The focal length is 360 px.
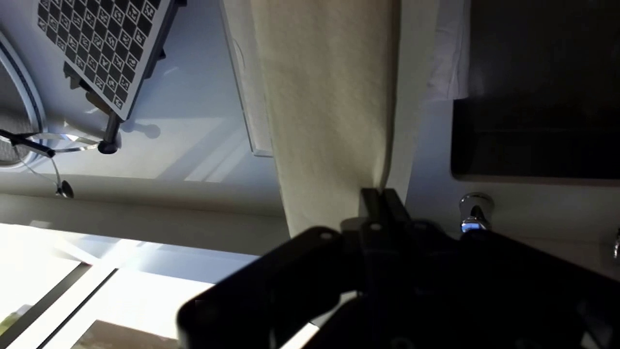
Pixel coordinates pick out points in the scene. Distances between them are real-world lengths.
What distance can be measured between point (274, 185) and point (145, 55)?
0.292 metres

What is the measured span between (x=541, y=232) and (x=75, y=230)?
34.59 inches

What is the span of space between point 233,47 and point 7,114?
67.0 centimetres

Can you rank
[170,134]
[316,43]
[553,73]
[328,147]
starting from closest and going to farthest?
[316,43], [328,147], [553,73], [170,134]

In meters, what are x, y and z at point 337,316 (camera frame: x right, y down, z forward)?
(0.006, 0.035, 0.089)

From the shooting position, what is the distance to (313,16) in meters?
0.170

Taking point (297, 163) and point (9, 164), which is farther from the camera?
point (9, 164)

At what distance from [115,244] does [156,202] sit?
0.368 feet

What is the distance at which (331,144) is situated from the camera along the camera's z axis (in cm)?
19.4

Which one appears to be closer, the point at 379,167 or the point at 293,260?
the point at 293,260

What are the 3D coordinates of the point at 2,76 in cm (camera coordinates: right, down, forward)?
(-57.4, -18.4, 65.9)

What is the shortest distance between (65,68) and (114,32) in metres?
0.156

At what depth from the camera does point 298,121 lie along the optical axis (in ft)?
0.660

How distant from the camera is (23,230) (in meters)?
0.822

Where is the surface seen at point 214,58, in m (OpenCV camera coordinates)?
(-0.147, -0.175, 0.533)

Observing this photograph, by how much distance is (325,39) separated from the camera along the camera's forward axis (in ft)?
0.562

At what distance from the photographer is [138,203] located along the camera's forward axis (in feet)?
2.606

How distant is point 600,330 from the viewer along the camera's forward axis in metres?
0.089

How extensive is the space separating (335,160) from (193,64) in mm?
435

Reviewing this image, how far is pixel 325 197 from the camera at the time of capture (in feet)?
0.687

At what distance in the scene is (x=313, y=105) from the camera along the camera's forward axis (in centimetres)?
19.2

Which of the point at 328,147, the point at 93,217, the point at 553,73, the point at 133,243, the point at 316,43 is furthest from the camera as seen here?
the point at 93,217

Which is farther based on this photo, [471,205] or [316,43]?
[471,205]
